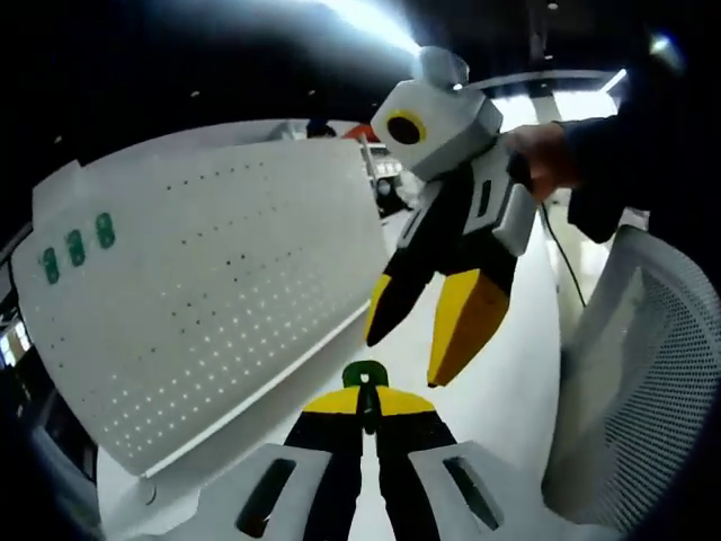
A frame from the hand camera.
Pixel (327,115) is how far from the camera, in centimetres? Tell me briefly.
Looks like 328.4 centimeters.
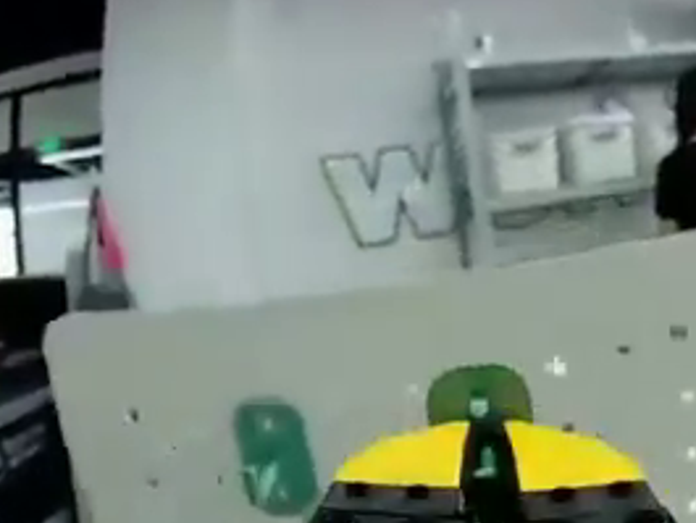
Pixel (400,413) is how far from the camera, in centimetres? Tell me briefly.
Looks like 18.8 centimeters.
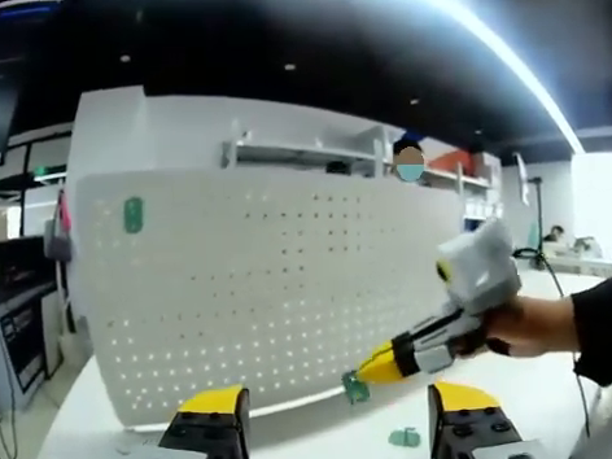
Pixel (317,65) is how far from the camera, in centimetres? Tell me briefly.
Looks like 238.5 centimeters.
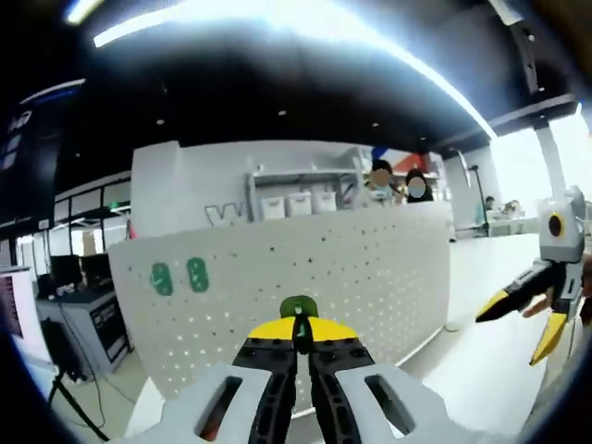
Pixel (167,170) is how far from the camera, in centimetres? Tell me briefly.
Looks like 216.6 centimeters.
